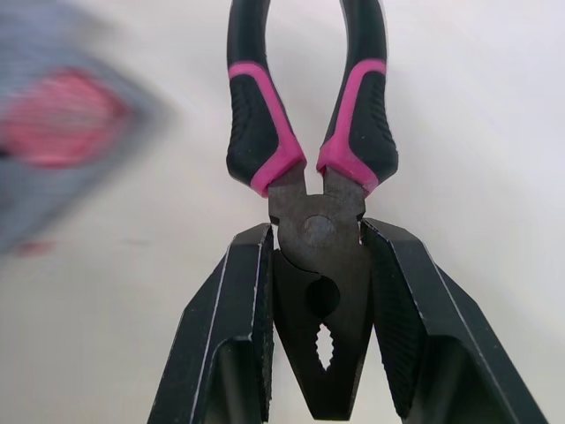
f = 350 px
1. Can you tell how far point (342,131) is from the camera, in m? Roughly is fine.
approximately 0.09 metres
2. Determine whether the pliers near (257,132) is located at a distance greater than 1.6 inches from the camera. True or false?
true
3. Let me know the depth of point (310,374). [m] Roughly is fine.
approximately 0.08 metres
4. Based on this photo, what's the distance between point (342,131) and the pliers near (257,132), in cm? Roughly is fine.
approximately 2 centimetres
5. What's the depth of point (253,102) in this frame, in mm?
approximately 93 millimetres
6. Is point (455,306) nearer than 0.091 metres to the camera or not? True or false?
true
